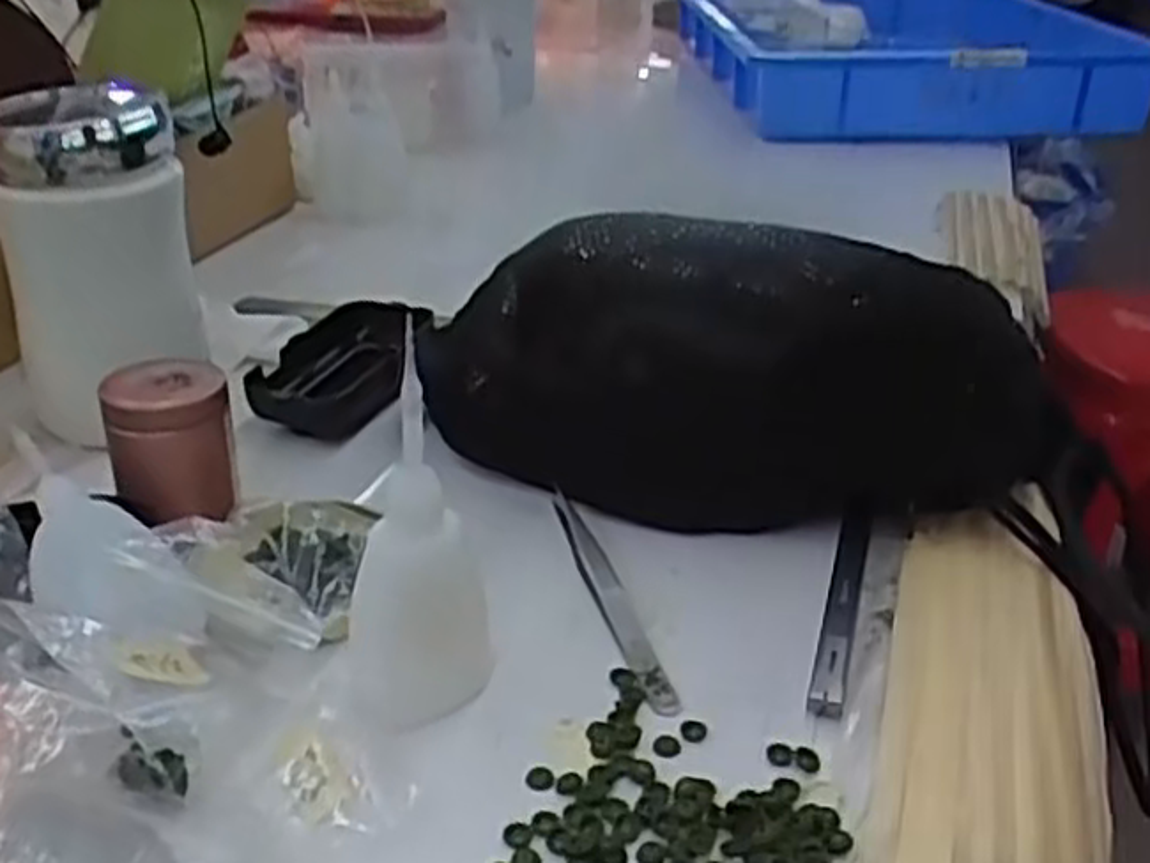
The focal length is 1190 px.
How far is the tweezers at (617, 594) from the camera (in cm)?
43.2
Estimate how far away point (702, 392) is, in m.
0.444
